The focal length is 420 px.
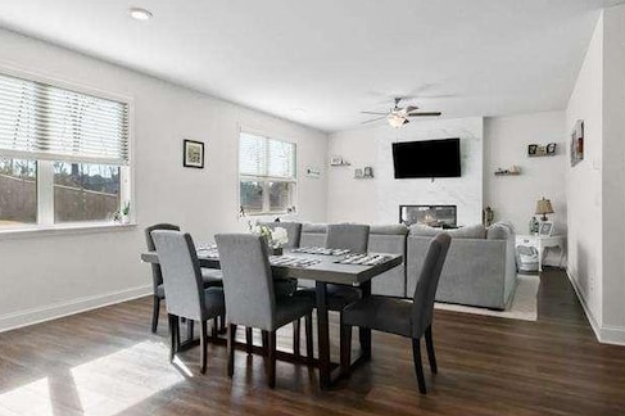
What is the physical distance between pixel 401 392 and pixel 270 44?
324 centimetres

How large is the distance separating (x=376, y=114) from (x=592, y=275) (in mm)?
4372

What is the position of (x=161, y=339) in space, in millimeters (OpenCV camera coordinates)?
(-1263, 1092, 3420)

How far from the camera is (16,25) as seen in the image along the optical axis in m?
3.50

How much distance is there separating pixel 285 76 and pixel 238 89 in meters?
0.86

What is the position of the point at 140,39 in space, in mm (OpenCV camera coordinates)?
(-1626, -1590, 3872)

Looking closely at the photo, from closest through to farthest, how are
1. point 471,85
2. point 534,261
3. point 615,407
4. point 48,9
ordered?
point 615,407, point 48,9, point 471,85, point 534,261

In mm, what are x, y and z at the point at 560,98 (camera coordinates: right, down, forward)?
(3681, -1638, 6443)

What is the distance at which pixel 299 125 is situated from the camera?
8.30m

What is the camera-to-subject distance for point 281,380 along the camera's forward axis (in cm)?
271

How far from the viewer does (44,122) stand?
3.93 meters

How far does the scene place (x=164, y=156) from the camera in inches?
205

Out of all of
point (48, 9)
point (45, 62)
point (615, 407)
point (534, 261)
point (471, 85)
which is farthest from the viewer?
point (534, 261)

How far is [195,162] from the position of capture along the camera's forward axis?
567cm

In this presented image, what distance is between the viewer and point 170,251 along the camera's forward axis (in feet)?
9.19

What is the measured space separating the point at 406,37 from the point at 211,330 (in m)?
3.22

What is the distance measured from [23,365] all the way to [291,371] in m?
1.89

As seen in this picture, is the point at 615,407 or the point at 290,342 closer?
the point at 615,407

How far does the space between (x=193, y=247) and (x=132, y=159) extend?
2562 millimetres

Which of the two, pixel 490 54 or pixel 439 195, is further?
pixel 439 195

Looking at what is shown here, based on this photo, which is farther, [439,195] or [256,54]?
[439,195]

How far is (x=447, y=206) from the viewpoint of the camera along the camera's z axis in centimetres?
810

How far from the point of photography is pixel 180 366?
2876mm
